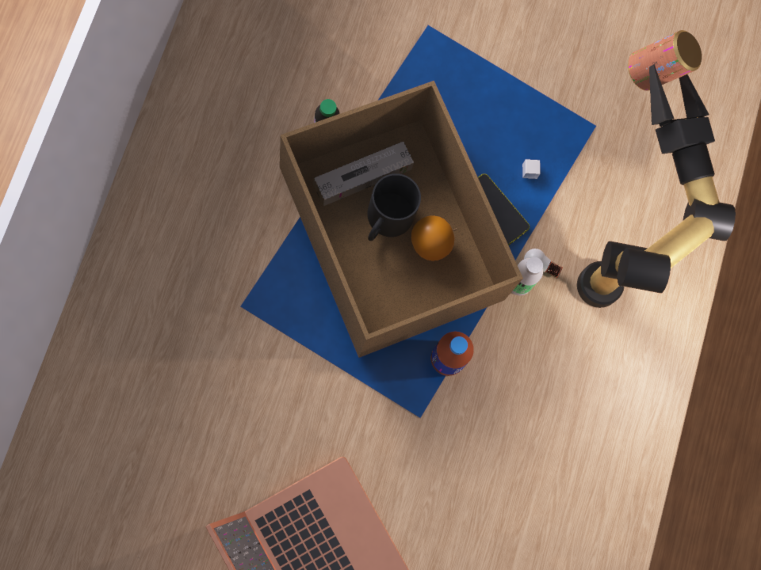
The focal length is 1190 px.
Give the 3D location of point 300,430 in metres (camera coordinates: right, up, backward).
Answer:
(-0.146, -0.265, -2.164)

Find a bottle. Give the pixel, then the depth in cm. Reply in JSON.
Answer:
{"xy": [529, 275], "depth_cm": 215.5}

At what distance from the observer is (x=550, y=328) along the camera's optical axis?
225.4 cm

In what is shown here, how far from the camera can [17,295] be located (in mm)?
1857

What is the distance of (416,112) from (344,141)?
0.149m

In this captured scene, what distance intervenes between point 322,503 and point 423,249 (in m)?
0.498

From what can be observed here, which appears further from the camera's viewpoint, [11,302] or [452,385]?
[452,385]

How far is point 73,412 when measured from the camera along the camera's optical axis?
2134 mm

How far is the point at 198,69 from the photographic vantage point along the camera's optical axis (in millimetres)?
2315

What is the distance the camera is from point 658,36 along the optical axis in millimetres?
2425

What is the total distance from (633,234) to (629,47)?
39.6 centimetres

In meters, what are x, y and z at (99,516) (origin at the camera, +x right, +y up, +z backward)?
(-0.495, -0.408, -2.095)

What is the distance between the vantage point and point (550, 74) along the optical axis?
2.382 metres

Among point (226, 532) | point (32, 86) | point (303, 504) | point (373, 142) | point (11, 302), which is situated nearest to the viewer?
point (11, 302)

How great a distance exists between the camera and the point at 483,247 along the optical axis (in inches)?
87.96

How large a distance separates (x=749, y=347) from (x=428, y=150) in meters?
1.273

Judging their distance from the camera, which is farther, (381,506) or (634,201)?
(634,201)

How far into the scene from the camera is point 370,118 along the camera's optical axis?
2.200m
